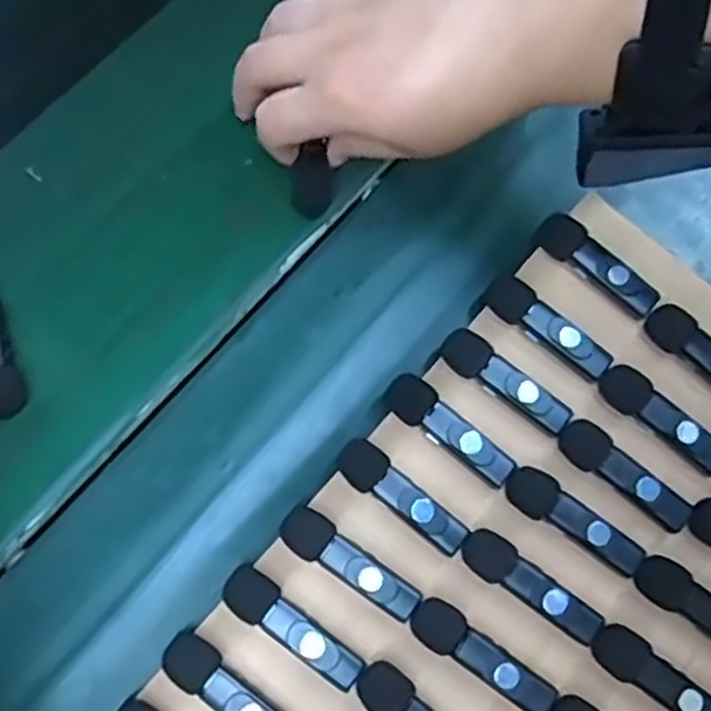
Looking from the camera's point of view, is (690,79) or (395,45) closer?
(690,79)

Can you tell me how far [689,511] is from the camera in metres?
0.338

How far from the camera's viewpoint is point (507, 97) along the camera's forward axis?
0.312m

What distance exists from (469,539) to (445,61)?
0.194 metres

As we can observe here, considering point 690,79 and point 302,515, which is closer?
point 690,79

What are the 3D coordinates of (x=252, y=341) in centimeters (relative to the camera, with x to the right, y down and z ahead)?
(-4.8, -0.6, 36.9)

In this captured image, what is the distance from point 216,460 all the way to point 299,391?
1.91 inches

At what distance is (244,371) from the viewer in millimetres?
361

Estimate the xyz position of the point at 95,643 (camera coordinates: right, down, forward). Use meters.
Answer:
(-0.110, 0.121, 0.324)

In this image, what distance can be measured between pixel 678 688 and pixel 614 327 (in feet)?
0.535

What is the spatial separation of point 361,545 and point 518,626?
0.247 ft

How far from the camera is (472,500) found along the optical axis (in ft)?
1.132

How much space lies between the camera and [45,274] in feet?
1.269

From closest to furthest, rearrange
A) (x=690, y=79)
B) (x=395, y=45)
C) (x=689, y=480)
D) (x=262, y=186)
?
(x=690, y=79), (x=395, y=45), (x=689, y=480), (x=262, y=186)

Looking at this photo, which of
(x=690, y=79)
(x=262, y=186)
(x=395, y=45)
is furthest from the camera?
(x=262, y=186)

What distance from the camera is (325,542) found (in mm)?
327

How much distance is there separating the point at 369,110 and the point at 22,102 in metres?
0.515

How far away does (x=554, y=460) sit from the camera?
35.5 cm

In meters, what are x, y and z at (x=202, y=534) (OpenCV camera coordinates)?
(-0.066, 0.078, 0.335)

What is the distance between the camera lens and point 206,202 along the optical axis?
39.9 centimetres

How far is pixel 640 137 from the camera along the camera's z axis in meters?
0.330

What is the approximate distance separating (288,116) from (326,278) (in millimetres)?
77

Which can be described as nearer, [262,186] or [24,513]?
[24,513]
